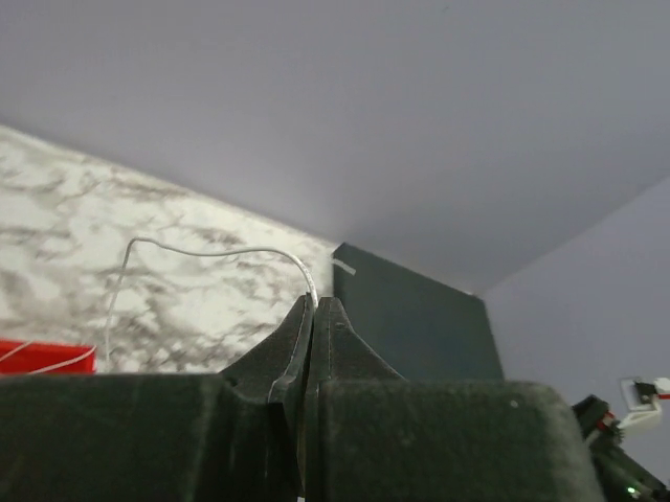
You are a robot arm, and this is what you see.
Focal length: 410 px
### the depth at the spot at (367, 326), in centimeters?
77.9

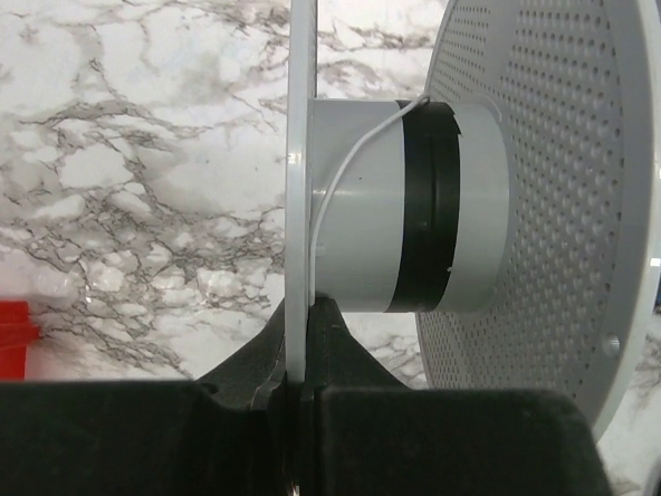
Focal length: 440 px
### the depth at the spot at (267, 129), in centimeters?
41.0

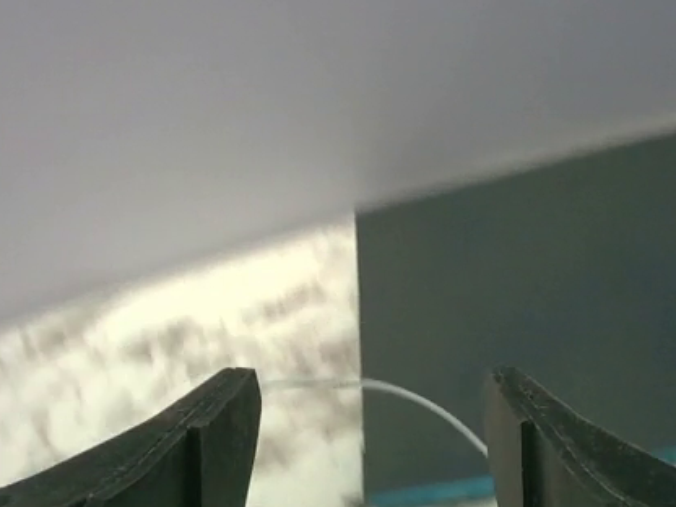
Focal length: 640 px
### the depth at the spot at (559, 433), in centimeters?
9.5

